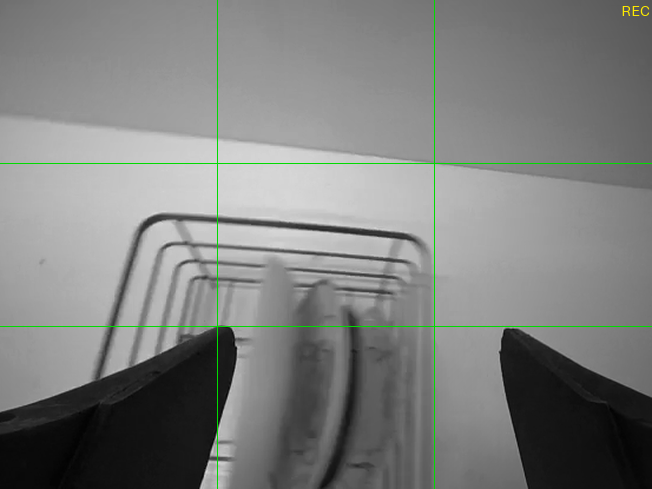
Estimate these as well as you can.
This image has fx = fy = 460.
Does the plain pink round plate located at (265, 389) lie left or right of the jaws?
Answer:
Easy: left.
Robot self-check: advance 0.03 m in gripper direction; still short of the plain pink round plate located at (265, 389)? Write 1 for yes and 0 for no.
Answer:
1
